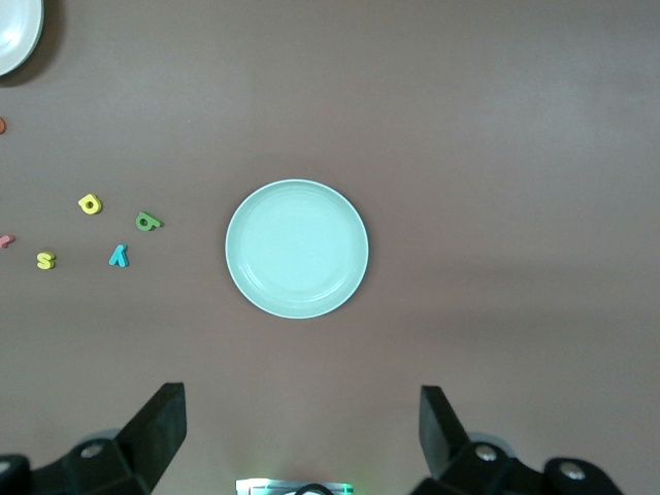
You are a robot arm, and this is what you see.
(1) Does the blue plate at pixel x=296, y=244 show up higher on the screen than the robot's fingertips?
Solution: Yes
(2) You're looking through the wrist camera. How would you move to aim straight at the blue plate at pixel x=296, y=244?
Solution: 37 mm to the left / 18 mm up
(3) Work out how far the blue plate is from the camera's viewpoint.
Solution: About 573 mm
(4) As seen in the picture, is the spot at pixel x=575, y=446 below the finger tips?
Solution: Yes
